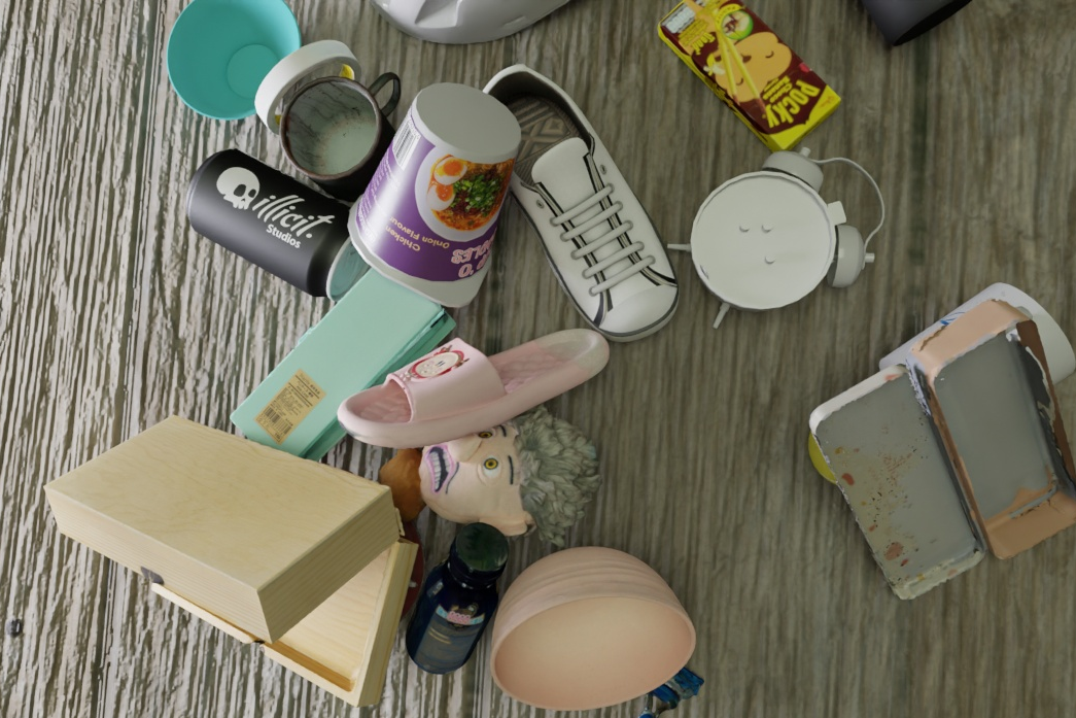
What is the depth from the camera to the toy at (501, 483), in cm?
72.7
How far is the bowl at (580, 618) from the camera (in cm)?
71.1
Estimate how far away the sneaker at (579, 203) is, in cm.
74.5
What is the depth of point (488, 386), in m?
0.697
